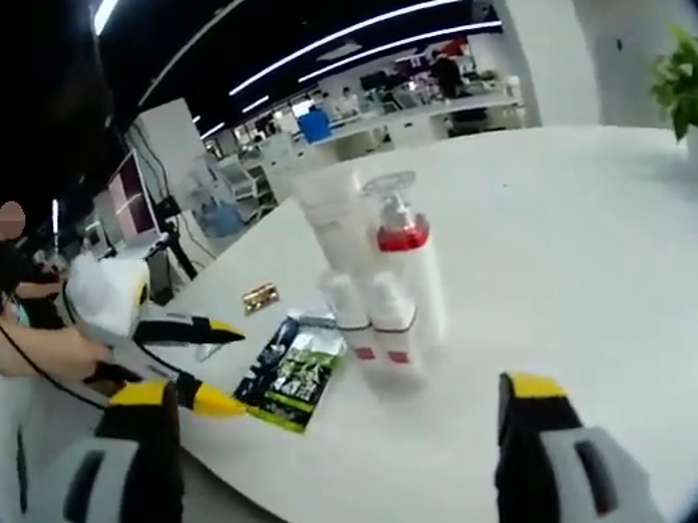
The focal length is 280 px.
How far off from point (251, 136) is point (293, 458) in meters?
5.925

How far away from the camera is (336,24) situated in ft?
11.257

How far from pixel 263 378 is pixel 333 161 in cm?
289.2

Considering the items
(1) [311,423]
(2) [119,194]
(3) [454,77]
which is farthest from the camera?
(3) [454,77]

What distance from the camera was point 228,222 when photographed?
342.1 centimetres

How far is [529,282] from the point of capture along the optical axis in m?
0.272

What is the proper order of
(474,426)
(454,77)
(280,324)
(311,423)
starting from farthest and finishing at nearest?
1. (454,77)
2. (280,324)
3. (311,423)
4. (474,426)

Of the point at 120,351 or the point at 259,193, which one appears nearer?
the point at 120,351

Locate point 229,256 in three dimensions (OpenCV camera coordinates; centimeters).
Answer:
(-31.5, -1.3, 69.3)

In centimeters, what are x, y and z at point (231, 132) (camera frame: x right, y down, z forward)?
(-243.9, -269.8, 500.8)

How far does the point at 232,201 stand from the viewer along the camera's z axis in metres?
3.447

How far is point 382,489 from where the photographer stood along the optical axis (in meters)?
0.155

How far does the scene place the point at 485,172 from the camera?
0.584 metres

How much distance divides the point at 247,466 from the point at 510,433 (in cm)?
24.0

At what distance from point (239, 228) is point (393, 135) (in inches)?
91.22

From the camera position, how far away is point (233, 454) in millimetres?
211

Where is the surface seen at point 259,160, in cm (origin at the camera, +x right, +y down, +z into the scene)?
(-108.5, -123.1, 311.4)

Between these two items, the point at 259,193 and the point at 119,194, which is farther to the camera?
the point at 259,193

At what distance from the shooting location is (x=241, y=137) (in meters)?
5.087

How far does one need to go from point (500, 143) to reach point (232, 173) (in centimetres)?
333.4

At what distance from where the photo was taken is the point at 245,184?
3294mm

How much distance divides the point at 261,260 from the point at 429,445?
50.5 centimetres

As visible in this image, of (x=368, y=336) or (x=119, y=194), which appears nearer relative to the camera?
(x=368, y=336)
